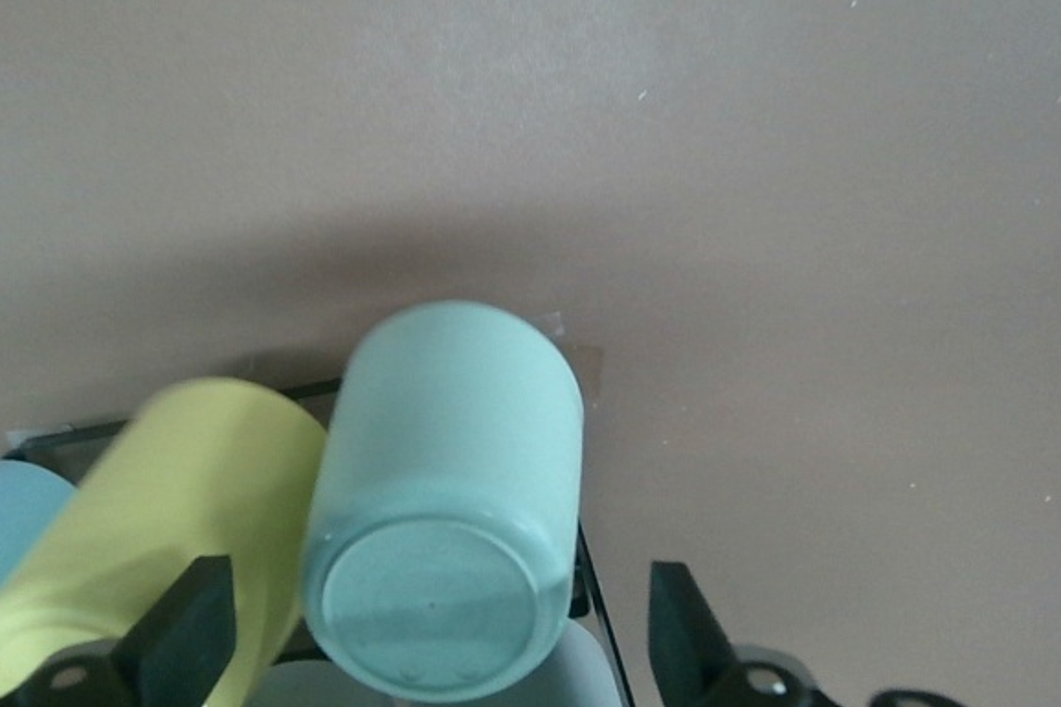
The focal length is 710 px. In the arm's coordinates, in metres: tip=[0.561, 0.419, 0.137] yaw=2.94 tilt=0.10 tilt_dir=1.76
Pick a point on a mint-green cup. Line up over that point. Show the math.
Mint-green cup: at (445, 500)
Where the gripper would land: (448, 577)
Error right in the image: about 0.000 m
Error up in the image: about 0.024 m
Image right, in the arm's axes = (cos(yaw), sin(yaw)) = (cos(2.94), sin(2.94)) = (-0.980, 0.200)
Image up, in the arm's axes = (-sin(yaw), cos(yaw)) = (-0.200, -0.980)
Move = error right * image right + error up * image up = 0.000 * (-0.980, 0.200) + 0.024 * (-0.200, -0.980) = (-0.005, -0.024) m
Goal = tip + move = (0.561, 0.419) + (-0.005, -0.024) = (0.556, 0.395) m
Length of the move = sqrt((-0.005)^2 + (-0.024)^2) = 0.025 m
Lined up already (within 0.02 m)? 0.025 >= 0.02, so no
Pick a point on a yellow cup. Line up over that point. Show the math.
Yellow cup: at (151, 518)
Where the gripper would land: (448, 577)
Error right in the image: about -0.071 m
Error up in the image: about 0.011 m
Image right, in the arm's axes = (cos(yaw), sin(yaw)) = (cos(2.94), sin(2.94)) = (-0.980, 0.200)
Image up, in the arm's axes = (-sin(yaw), cos(yaw)) = (-0.200, -0.980)
Move = error right * image right + error up * image up = -0.071 * (-0.980, 0.200) + 0.011 * (-0.200, -0.980) = (0.067, -0.025) m
Goal = tip + move = (0.561, 0.419) + (0.067, -0.025) = (0.628, 0.394) m
Length of the move = sqrt(0.067^2 + (-0.025)^2) = 0.072 m
Lined up already (within 0.02 m)? 0.072 >= 0.02, so no
